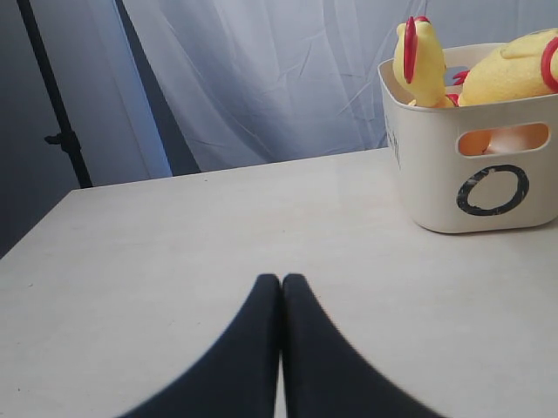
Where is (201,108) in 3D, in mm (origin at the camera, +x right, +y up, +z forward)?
(-168, 179, 949)

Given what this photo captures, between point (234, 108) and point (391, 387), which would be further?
point (234, 108)

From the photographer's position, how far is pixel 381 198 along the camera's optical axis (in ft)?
1.812

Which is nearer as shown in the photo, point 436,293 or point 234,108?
point 436,293

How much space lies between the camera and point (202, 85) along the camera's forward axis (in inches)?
35.85

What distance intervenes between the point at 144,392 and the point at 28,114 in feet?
2.580

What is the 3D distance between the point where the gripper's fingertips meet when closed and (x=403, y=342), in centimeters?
26.5

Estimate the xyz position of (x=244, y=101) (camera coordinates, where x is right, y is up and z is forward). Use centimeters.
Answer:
(-6.9, 18.2, 88.8)

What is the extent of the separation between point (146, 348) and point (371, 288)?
0.214 meters

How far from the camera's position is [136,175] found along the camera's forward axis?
1127 millimetres

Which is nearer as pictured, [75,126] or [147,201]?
[147,201]

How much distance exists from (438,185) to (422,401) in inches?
8.12

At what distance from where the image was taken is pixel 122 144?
1091mm

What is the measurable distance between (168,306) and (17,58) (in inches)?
27.93

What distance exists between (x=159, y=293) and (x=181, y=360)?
104 mm

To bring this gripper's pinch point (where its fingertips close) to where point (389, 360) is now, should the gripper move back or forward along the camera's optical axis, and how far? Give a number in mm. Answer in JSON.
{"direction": "forward", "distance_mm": 215}

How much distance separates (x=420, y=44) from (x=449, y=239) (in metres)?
0.226

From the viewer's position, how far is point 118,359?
383mm

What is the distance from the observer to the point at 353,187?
0.588 meters

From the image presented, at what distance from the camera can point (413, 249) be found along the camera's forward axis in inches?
17.68

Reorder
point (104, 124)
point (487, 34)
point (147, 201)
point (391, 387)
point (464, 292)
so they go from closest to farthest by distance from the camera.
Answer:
point (391, 387)
point (464, 292)
point (147, 201)
point (487, 34)
point (104, 124)

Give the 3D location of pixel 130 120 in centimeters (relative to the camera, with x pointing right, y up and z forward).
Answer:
(-36.2, 16.9, 105.9)

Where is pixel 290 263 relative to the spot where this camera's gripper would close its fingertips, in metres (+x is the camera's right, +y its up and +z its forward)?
(0.013, -0.048, 0.344)

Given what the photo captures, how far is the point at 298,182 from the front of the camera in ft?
2.077

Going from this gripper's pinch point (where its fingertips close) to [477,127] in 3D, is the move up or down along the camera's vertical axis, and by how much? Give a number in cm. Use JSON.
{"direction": "up", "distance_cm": 8.7}

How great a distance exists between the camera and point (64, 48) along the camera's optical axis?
96.0 centimetres

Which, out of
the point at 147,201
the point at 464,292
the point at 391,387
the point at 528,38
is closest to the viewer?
the point at 391,387
